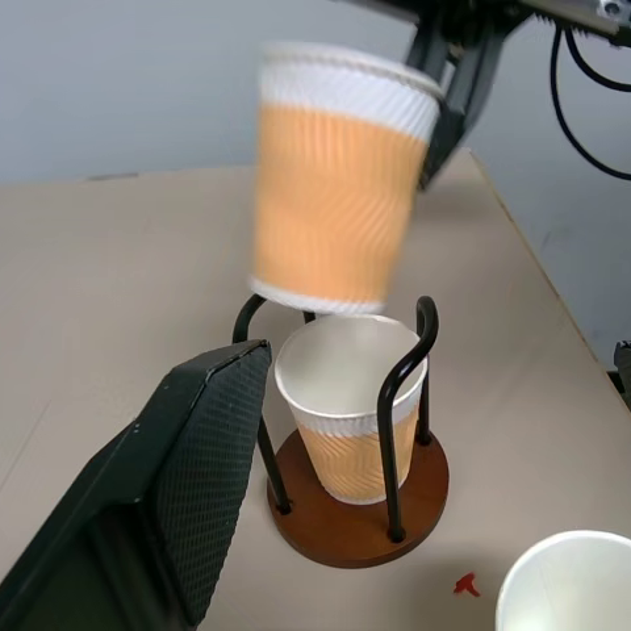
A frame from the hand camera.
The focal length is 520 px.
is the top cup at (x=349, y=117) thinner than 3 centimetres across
Nope
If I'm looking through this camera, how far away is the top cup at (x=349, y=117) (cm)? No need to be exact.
~18 centimetres
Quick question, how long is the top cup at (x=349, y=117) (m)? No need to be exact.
~0.09 metres
